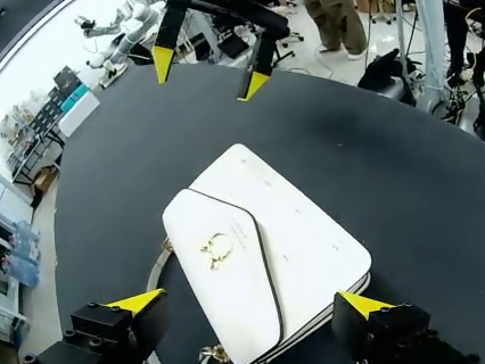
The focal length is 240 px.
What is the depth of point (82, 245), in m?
0.420
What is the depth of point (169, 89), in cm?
66.7
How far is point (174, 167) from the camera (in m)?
0.408
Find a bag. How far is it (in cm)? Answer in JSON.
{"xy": [266, 249], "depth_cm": 19.8}
